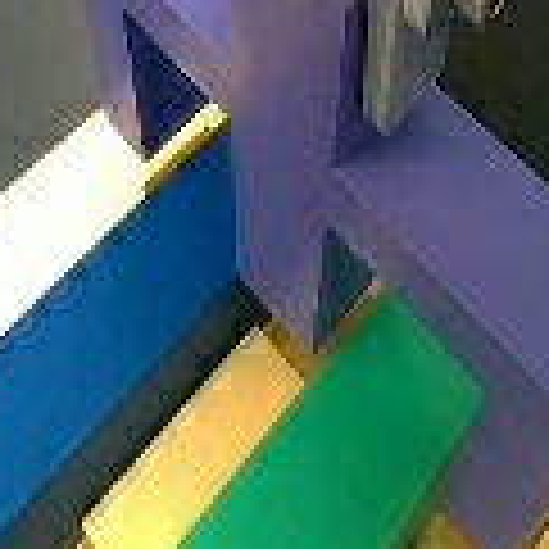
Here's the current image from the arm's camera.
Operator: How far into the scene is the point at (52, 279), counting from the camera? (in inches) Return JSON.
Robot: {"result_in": 9.8}
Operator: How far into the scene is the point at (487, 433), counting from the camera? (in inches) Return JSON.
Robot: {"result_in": 6.1}
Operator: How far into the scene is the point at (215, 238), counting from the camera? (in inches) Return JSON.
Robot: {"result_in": 8.7}
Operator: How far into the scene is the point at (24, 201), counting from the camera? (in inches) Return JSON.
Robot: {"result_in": 10.3}
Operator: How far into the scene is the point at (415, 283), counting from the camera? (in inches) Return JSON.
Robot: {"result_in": 5.8}
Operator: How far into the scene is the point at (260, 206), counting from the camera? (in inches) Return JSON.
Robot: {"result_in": 7.3}
